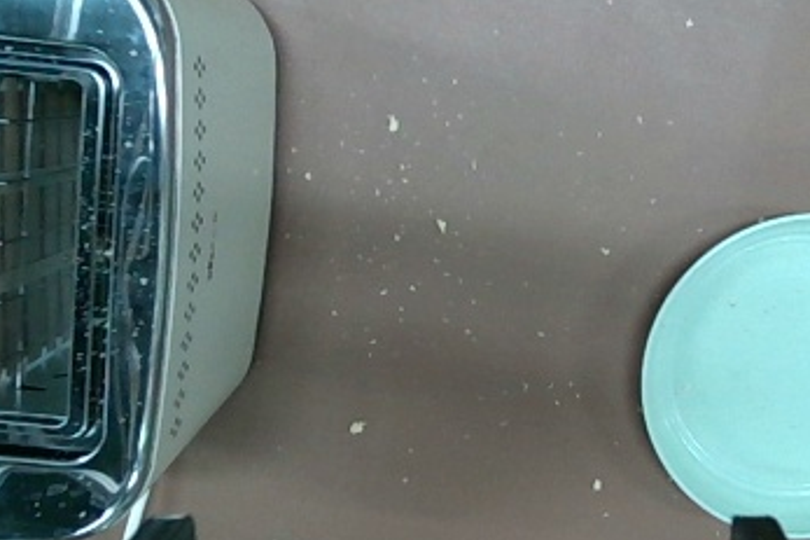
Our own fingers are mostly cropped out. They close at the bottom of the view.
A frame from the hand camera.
To get the tool pointing straight at the toaster, which way do I go and by how much (millimeters)? Use a full sentence. Relative to where the gripper currently aims, the toaster lies 192 mm to the left and 65 mm up.
Please tell me the depth of the toaster as seen from the camera. Give it in millimeters. Tell me briefly. Measured from the camera, the toaster is 361 mm away.
Let me know the depth of the plate at pixel (808, 351). Give it in millimeters. Answer in a sentence. The camera's distance to the plate at pixel (808, 351) comes out to 546 mm.
